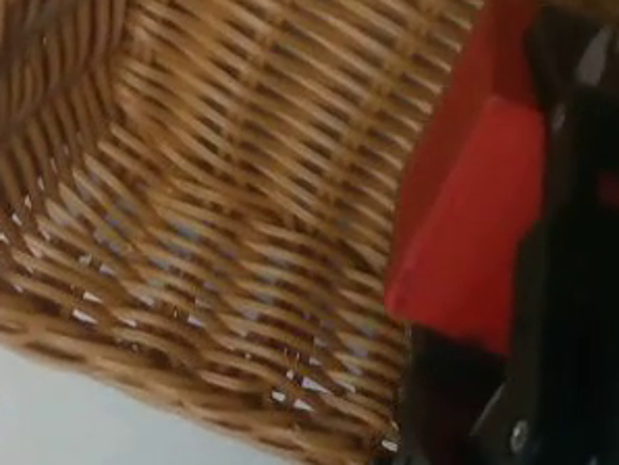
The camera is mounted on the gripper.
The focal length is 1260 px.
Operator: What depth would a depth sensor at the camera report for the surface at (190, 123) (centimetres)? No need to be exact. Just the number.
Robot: 31
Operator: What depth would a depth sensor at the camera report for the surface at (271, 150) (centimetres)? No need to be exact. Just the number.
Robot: 31
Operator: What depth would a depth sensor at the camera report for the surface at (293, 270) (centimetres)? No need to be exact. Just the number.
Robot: 31
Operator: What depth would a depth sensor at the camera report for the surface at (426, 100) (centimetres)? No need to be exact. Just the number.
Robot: 30
